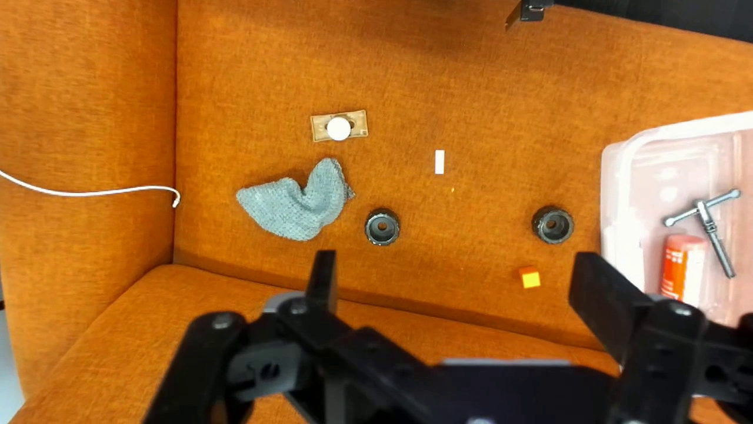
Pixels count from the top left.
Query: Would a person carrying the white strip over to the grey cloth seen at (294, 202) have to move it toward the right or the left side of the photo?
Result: Left
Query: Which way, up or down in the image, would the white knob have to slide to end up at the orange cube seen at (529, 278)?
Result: Down
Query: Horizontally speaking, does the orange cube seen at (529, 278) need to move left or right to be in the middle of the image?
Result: Left
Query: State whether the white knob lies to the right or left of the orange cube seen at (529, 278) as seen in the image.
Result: Left
